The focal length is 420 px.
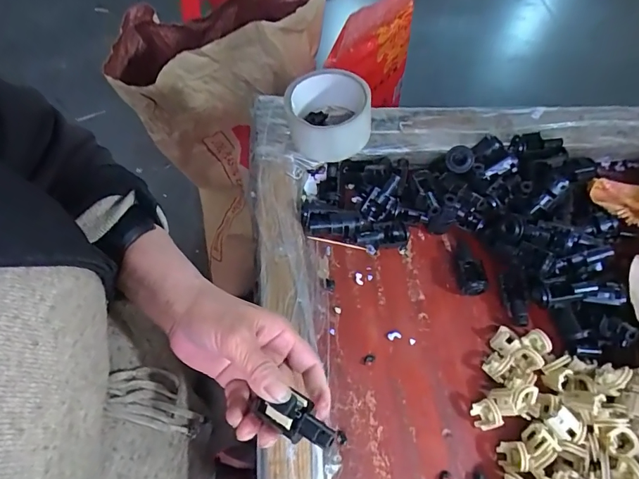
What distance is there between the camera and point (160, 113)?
0.751 meters

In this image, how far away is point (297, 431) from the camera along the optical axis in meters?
0.258

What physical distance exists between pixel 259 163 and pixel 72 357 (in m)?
0.294

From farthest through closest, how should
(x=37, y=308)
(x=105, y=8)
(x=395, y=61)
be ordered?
(x=105, y=8), (x=395, y=61), (x=37, y=308)

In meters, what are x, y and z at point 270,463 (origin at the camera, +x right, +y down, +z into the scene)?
(-0.036, 0.164, 0.308)

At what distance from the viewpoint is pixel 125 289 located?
1.040ft

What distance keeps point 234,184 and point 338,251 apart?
668 millimetres

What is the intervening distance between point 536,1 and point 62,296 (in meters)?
2.849

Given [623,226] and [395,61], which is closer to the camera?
[623,226]

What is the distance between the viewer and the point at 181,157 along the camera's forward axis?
35.45 inches

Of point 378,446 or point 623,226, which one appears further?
point 623,226

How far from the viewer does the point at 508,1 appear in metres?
2.147

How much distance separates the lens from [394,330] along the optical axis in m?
0.383

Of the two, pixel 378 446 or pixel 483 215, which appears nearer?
pixel 378 446

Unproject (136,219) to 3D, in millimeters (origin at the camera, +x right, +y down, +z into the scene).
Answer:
(-139, -15, 320)

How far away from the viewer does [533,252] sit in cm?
38.7

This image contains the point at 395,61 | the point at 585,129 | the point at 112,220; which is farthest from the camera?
the point at 395,61

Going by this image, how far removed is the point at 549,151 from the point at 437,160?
118 mm

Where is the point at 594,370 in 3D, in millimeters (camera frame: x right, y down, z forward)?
(237, 113, 362)

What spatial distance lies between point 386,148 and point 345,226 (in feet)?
0.359

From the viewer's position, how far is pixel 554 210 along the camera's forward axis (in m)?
0.421

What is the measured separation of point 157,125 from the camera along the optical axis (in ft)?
2.594

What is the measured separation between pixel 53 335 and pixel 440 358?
30.2cm
